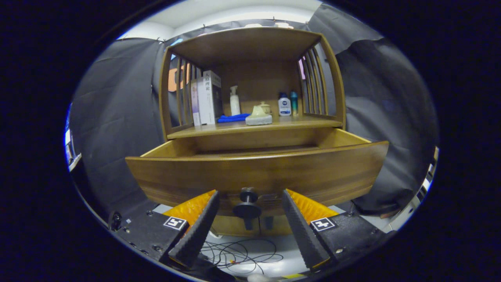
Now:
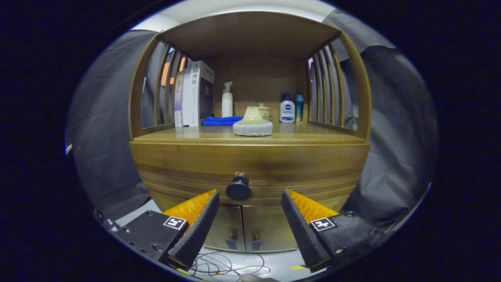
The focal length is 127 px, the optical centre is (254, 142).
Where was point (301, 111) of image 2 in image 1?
[297, 105]
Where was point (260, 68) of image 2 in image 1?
[259, 72]
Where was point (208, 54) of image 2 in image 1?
[213, 63]
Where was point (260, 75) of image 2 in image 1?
[259, 78]
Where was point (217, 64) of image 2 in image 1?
[220, 70]
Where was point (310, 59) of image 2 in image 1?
[300, 61]
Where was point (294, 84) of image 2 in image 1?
[289, 83]
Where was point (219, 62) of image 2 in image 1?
[222, 69]
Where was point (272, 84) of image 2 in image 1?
[270, 85]
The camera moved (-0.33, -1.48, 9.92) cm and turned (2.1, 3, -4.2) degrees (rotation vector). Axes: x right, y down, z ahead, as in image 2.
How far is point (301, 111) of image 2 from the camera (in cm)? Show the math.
Match in image 1: (297, 105)
Lens distortion: too large to triangulate
Estimated depth ≈ 52.7 cm
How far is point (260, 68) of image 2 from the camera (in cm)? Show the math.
Match in image 1: (259, 72)
Lens distortion: too large to triangulate
Estimated depth ≈ 48.7 cm
